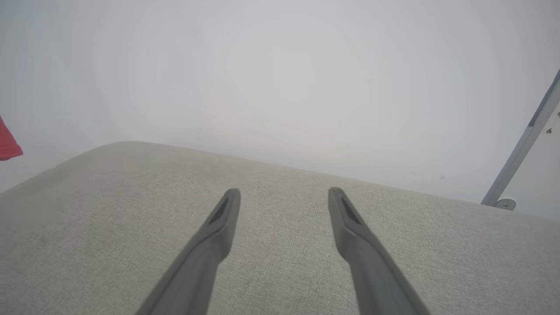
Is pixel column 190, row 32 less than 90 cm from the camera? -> yes
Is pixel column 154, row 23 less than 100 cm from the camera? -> yes
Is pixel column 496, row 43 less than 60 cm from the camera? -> yes
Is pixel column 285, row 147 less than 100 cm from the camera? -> yes
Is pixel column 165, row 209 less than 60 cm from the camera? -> yes
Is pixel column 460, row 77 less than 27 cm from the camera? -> no
